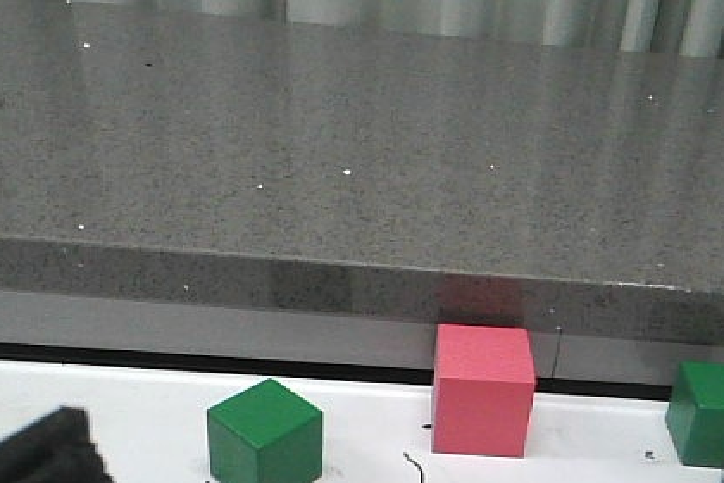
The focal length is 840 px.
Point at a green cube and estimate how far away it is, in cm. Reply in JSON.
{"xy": [264, 432], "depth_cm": 46.6}
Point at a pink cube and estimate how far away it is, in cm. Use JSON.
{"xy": [483, 399], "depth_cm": 51.1}
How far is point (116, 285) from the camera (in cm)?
55.7
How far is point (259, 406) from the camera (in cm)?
48.4
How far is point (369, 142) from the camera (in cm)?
73.5
